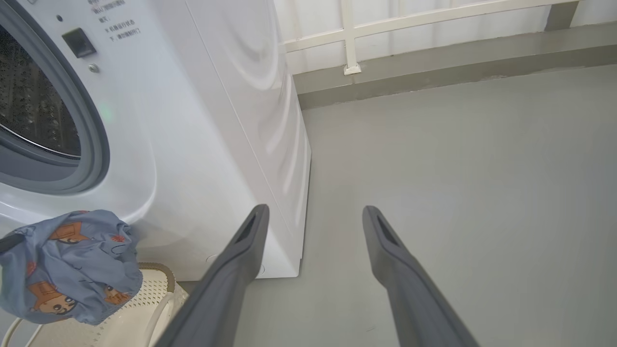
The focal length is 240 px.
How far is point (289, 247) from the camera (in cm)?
41.9
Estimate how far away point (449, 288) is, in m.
0.392
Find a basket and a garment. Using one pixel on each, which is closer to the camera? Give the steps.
Basket: pixel (133, 326), depth: about 47.9 cm
Garment: pixel (71, 273), depth: about 27.3 cm
Compare the depths: 27.3 < 47.9
Answer: garment
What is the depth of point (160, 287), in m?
0.448
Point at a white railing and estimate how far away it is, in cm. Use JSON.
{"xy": [393, 23], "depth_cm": 85.6}
